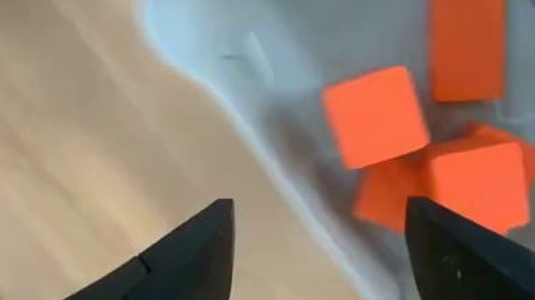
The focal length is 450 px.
does the gripper need to shift left to line up with the red-orange cube at (371,103)
Answer:
No
Compute the distance along the gripper's forward axis from the finger tips to the red-orange cube at (371,103). Report lengths in centimetres.
Answer:
5.3
